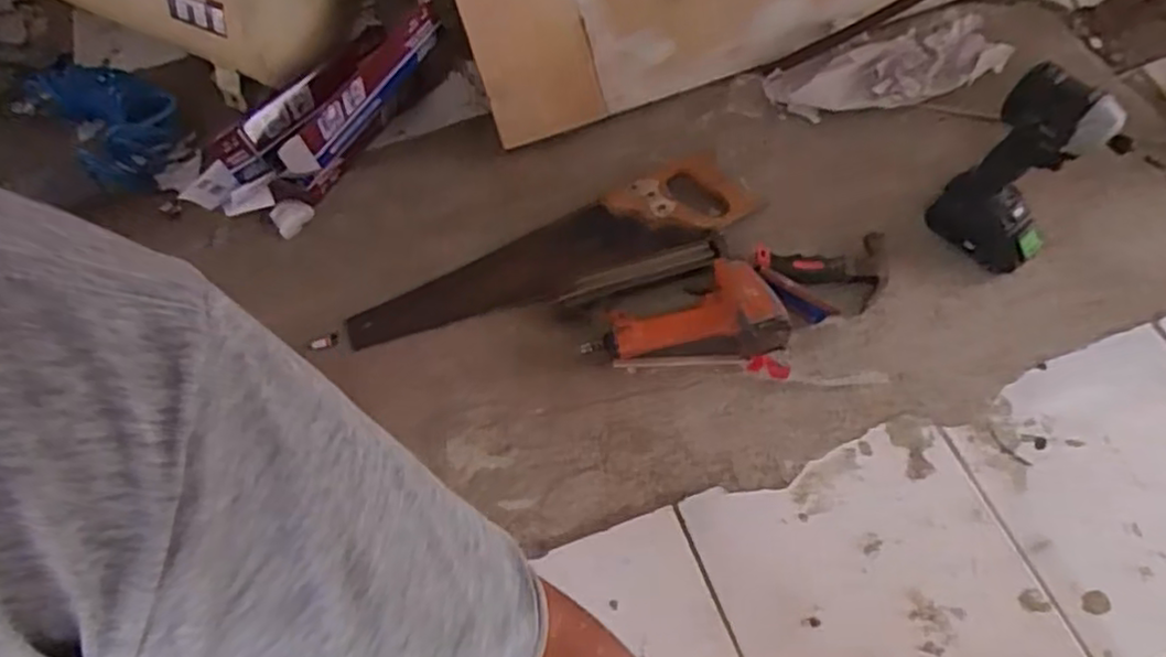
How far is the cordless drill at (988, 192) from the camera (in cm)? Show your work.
Edge pixels: (1100, 88), (977, 263)
Physical span ≈ 23.7 cm
Span in pixels = sqrt((1100 - 977)^2 + (263 - 88)^2) = 214 px
Focal length ≈ 750 px
Distance = focal length * physical span / span in pixels = 750 * 23.7 / 214 = 83.1 cm
